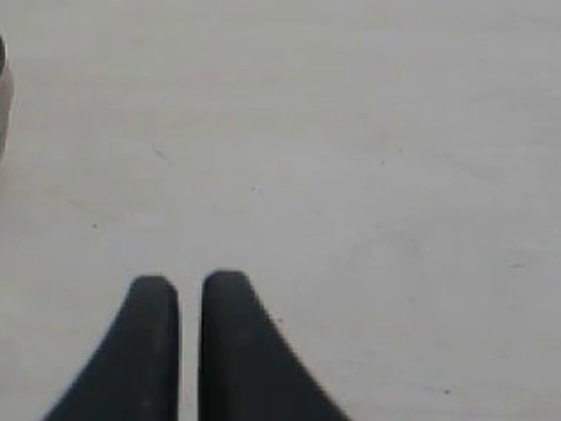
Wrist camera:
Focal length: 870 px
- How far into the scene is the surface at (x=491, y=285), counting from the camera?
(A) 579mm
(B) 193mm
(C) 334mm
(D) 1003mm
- C
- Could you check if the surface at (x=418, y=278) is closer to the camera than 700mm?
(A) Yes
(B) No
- A
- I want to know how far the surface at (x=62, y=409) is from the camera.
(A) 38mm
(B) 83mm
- B
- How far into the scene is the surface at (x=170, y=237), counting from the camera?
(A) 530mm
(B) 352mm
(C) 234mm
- B
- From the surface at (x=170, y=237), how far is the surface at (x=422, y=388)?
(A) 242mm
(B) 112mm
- B
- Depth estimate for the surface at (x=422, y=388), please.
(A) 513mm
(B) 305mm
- B
